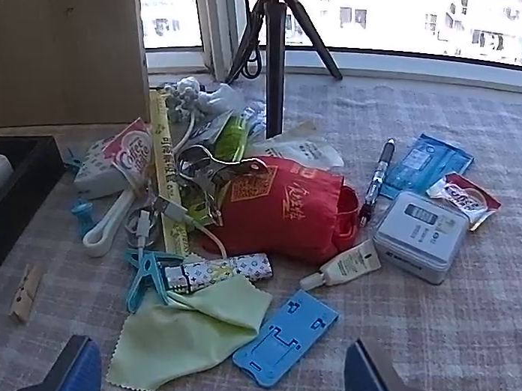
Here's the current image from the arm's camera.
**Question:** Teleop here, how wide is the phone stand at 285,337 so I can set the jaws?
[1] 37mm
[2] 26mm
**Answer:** 1

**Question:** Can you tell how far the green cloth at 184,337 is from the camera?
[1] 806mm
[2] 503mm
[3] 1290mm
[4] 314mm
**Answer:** 4

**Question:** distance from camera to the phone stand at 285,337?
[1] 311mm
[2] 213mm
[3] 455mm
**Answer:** 1

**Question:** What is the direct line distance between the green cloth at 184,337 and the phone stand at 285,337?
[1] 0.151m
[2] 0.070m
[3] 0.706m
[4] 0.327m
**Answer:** 2

